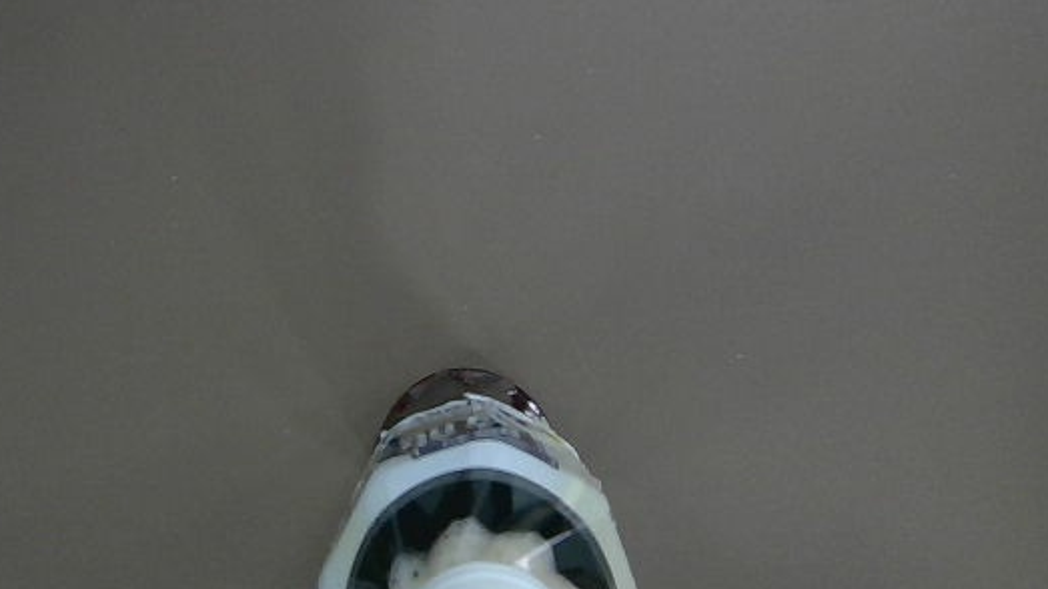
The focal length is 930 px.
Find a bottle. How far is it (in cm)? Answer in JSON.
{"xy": [479, 573], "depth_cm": 15.5}
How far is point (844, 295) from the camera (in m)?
0.348
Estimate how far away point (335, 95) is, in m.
0.361
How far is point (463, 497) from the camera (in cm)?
18.1
